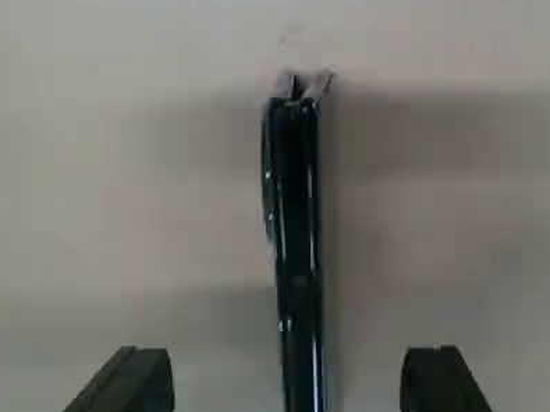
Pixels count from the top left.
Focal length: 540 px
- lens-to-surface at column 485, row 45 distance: 18.4 centimeters.
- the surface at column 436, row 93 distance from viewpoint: 19.2 centimeters.
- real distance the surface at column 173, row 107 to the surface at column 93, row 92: 3.0 centimeters.
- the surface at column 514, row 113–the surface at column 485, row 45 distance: 2.8 centimeters.
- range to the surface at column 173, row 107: 20.5 centimeters.
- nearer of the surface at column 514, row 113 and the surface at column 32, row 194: The surface at column 514, row 113.
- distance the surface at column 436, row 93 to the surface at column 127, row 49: 11.4 centimeters.
